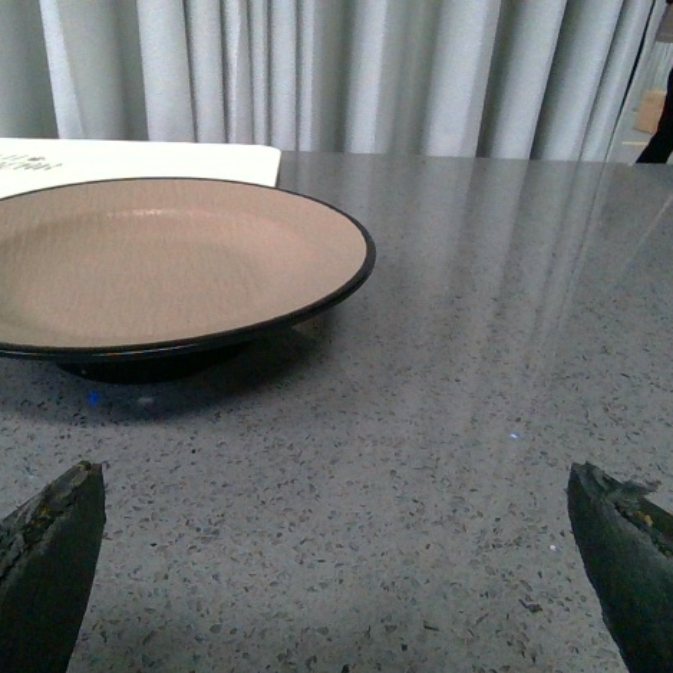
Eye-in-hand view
The lateral move that lines the hand up with the plate at (119,269) is 9.5 cm to the left.
Moving straight along its axis, the tool tip reaches the level of the plate at (119,269) after 21.8 cm.
